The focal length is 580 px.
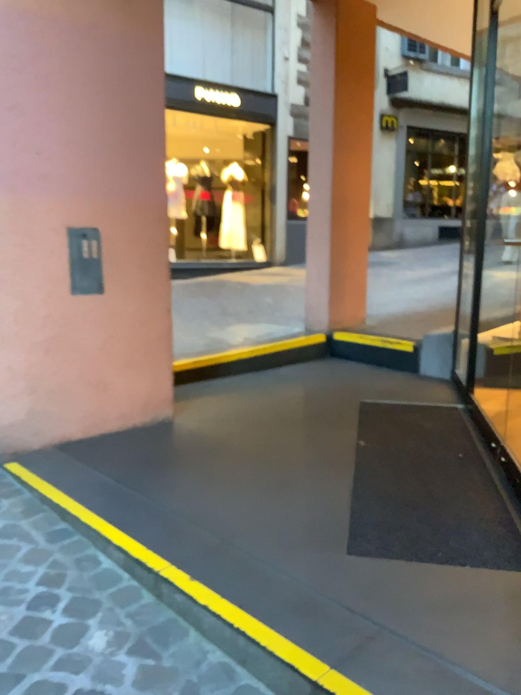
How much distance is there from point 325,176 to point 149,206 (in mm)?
2408

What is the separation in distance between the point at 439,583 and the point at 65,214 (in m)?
2.10

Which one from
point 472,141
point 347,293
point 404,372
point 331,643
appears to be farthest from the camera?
point 347,293

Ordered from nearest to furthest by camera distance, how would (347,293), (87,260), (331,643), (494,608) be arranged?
(331,643) < (494,608) < (87,260) < (347,293)

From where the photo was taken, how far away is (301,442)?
2.75m

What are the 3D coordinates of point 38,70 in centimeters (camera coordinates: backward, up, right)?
(-247, 114, -94)

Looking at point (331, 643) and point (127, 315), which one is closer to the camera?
point (331, 643)

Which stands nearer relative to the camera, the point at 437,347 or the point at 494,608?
the point at 494,608

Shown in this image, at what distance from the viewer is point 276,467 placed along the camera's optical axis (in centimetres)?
246

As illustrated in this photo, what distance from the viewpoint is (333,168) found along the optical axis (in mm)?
4820

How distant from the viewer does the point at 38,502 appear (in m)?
2.21

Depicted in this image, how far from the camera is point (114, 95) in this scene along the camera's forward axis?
2701 millimetres

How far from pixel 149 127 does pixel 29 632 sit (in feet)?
7.21

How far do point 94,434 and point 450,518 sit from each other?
1.69m

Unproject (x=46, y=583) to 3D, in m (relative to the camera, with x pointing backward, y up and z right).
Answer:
(-1.75, -0.73, -0.64)

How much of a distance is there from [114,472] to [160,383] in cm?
72

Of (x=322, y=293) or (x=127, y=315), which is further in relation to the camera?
(x=322, y=293)

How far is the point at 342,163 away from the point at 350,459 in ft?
9.91

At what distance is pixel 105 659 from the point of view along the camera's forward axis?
4.79 feet

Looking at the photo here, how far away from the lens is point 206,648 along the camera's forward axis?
1.49 m

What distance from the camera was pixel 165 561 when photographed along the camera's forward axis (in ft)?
5.65

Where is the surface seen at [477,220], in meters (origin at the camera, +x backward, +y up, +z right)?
(-3.30, 0.68, 1.24)

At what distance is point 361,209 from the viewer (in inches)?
194
